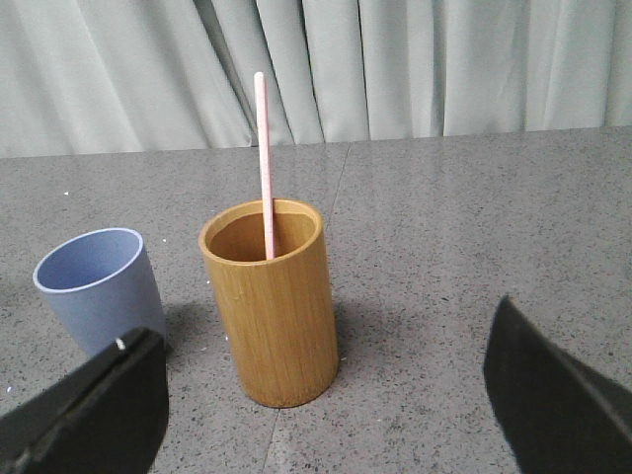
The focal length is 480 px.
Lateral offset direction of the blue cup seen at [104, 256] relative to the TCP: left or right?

left

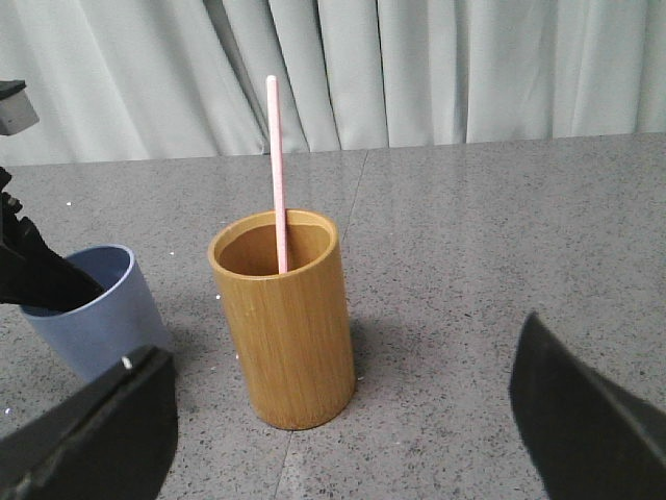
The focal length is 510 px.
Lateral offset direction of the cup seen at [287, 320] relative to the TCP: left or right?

left

